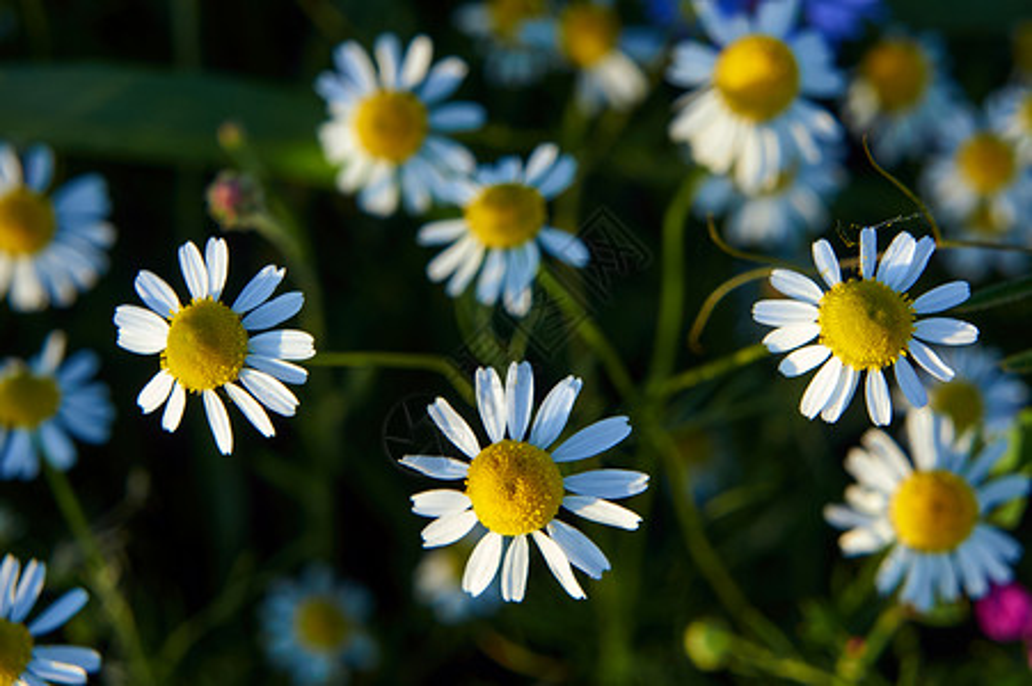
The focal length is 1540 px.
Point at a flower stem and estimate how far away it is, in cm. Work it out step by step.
Location: (399, 362)
Opposite edges: (319, 353), (472, 387)
Apparent size = √((472 - 319)² + (387 - 353)²) = 157 px
Real size ≈ 1.6 cm
Distance = focal length × real size / apparent size = 1540 × 1.6 / 157 = 15.7 cm
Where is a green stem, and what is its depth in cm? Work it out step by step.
Location: (671, 282)
Opposite edges: (655, 383), (689, 174)
Apparent size = √((689 - 655)² + (383 - 174)²) = 212 px
Real size ≈ 2.6 cm
Distance = focal length × real size / apparent size = 1540 × 2.6 / 212 = 18.9 cm
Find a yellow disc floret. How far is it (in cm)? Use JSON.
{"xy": [513, 488], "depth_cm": 13.8}
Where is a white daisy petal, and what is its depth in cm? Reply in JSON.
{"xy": [593, 440], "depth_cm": 14.1}
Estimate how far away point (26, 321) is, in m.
0.23
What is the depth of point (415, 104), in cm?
19.5
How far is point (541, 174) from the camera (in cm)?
17.1
